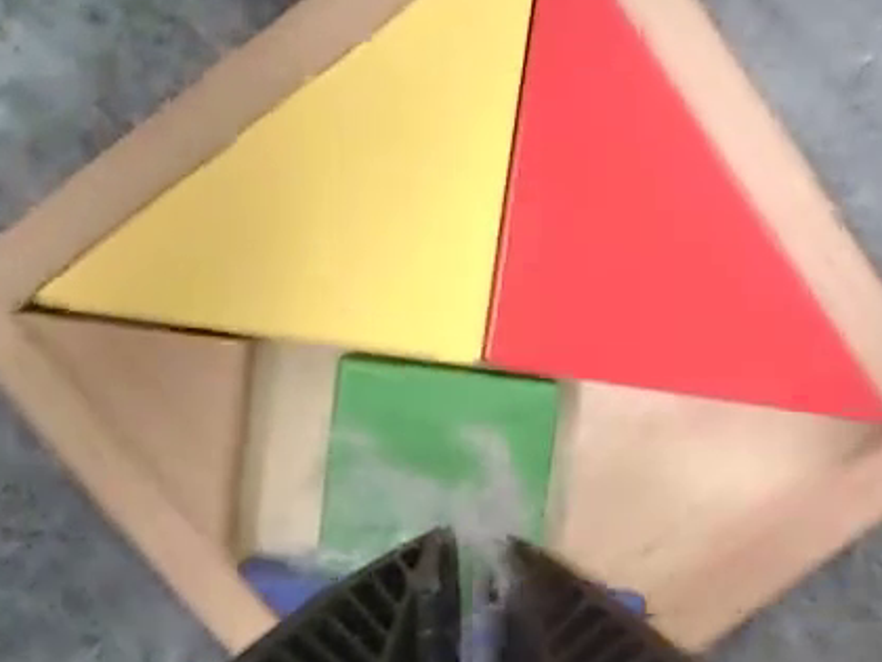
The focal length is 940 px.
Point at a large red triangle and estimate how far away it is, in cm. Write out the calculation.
Pixel: (643, 276)
Edge pixels: (489, 322), (723, 165)
Apparent size = √((723 − 489)² + (322 − 165)²) = 282 px
Physical size ≈ 4.5 cm
Depth = focal length × physical size ÷ apparent size = 940 × 4.5 ÷ 282 = 15.0 cm
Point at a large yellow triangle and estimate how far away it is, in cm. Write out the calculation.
Pixel: (341, 228)
Edge pixels: (282, 101), (478, 356)
Apparent size = √((478 − 282)² + (356 − 101)²) = 322 px
Physical size ≈ 4.9 cm
Depth = focal length × physical size ÷ apparent size = 940 × 4.9 ÷ 322 = 14.3 cm
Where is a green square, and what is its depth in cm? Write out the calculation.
Pixel: (433, 444)
Edge pixels: (329, 461), (546, 485)
Apparent size = √((546 − 329)² + (485 − 461)²) = 218 px
Physical size ≈ 3.6 cm
Depth = focal length × physical size ÷ apparent size = 940 × 3.6 ÷ 218 = 15.5 cm
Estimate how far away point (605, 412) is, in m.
0.158
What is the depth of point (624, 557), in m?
0.162
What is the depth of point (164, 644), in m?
0.163
